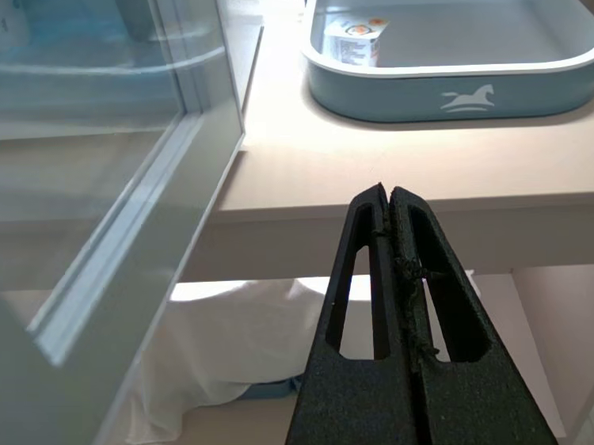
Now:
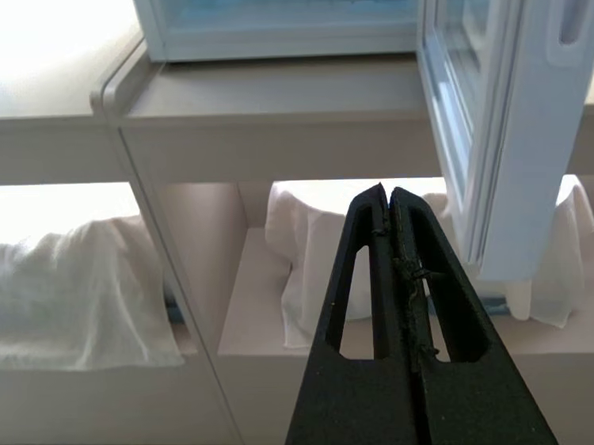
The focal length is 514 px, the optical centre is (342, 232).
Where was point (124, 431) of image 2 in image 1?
out of view
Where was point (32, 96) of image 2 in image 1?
out of view
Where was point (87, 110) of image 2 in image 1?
out of view
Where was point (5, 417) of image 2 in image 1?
out of view
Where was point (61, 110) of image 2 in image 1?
out of view
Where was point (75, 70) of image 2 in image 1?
out of view
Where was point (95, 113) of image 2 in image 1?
out of view
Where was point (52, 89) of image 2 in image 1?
out of view
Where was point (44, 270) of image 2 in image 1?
out of view
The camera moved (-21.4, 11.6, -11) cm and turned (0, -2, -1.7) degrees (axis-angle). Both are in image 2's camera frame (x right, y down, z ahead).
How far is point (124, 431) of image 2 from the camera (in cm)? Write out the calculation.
Match in image 1: out of view, so can't triangulate
Depth by eye ≈ 114.9 cm
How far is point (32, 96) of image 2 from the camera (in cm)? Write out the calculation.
Match in image 1: out of view, so can't triangulate
Depth by eye ≈ 63.6 cm
